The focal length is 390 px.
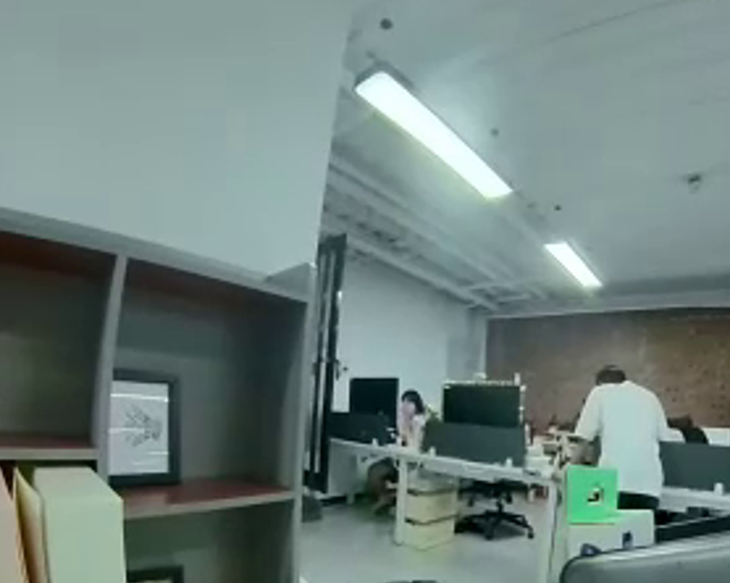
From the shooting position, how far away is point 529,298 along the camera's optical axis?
5246 mm

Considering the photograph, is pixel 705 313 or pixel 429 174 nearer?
pixel 429 174

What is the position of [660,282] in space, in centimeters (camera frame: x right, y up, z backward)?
(350.7, 28.5, -414.1)

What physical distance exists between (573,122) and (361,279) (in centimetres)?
248.7

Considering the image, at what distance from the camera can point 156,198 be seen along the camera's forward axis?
0.560 metres

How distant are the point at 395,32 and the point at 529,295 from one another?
3.990 metres

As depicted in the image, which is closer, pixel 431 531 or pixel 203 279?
pixel 203 279

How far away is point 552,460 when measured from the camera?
2.099 metres

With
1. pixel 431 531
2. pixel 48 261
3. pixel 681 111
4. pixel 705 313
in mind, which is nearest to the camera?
pixel 48 261

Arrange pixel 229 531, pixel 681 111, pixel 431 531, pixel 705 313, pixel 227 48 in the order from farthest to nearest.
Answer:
1. pixel 705 313
2. pixel 431 531
3. pixel 681 111
4. pixel 227 48
5. pixel 229 531

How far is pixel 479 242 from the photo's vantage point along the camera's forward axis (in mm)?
4065

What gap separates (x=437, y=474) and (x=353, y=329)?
67.12 inches

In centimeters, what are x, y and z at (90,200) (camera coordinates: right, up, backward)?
(-36.1, 13.5, -49.5)

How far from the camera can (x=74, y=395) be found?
1.452 ft

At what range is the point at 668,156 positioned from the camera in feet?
7.621

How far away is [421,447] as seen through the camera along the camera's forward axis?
2.745m

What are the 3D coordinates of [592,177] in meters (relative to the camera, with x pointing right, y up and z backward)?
(1.655, 0.926, -2.772)

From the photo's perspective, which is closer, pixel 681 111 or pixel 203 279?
pixel 203 279

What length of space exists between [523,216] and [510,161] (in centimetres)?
65.3

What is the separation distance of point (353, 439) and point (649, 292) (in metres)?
4.040

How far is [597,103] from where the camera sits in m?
2.093

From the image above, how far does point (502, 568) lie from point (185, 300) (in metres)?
2.735

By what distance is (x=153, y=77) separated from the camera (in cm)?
57.8
